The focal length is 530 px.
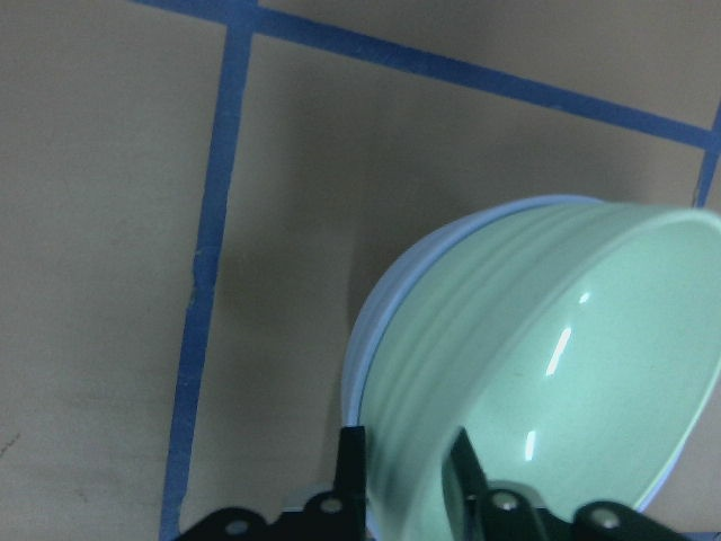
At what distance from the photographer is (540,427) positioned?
235 mm

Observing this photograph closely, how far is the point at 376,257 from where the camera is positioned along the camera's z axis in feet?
0.810

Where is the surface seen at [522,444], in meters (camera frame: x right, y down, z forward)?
(0.068, 0.078, 0.234)

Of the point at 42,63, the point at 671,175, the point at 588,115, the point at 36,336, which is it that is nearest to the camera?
the point at 42,63

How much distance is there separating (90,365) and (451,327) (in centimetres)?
16.8

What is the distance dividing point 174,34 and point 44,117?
0.059 meters

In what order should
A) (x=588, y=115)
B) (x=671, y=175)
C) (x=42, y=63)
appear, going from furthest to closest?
(x=671, y=175) → (x=588, y=115) → (x=42, y=63)

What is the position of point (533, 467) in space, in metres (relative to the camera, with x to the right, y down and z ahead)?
(0.072, 0.087, 0.231)

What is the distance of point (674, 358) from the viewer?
21.4 centimetres

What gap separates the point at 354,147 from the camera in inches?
9.15

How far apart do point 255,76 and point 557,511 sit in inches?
8.76

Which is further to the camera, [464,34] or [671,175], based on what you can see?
[671,175]

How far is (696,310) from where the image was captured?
0.203 metres

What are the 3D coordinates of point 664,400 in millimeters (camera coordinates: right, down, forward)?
(122, 55, 218)

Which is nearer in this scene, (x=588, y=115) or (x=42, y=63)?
(x=42, y=63)

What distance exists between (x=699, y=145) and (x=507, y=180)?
11.3cm

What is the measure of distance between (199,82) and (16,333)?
0.129m

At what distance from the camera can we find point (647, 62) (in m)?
0.258

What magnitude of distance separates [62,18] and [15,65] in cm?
2.5

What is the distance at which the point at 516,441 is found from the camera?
0.234m

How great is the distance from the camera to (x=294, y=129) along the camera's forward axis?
0.737 feet

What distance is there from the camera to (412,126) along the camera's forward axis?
9.32 inches

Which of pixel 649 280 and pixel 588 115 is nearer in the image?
pixel 649 280
